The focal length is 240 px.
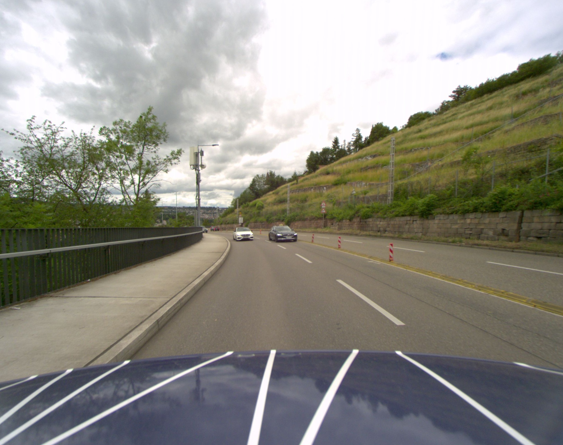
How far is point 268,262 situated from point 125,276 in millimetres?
5280

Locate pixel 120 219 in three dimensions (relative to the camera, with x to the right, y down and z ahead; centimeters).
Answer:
(-630, -12, 929)

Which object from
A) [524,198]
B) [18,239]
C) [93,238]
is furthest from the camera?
[524,198]

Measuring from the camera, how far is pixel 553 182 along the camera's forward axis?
38.8 ft

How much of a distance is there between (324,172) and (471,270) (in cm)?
5829

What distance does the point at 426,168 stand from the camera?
103 ft

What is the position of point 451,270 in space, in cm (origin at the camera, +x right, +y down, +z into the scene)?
(541, 153, 796)

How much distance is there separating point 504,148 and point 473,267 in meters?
16.6

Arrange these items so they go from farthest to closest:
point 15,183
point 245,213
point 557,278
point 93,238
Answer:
point 245,213 > point 15,183 > point 557,278 > point 93,238

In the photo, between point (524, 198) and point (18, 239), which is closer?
point (18, 239)

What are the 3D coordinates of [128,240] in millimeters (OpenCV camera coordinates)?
(-4941, 573, 7678)

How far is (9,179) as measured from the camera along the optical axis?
332 inches

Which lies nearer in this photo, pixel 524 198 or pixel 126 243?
pixel 126 243

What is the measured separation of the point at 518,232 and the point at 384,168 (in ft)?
111

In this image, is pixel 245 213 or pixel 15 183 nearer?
pixel 15 183

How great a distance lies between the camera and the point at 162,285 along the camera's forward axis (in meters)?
6.19

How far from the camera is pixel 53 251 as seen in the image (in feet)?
15.9

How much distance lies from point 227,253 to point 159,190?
5.64 m

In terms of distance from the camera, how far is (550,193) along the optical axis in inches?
421

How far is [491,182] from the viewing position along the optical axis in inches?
601

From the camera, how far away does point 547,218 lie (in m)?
10.3

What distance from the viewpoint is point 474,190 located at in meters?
14.8

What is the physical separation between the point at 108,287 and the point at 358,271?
710cm
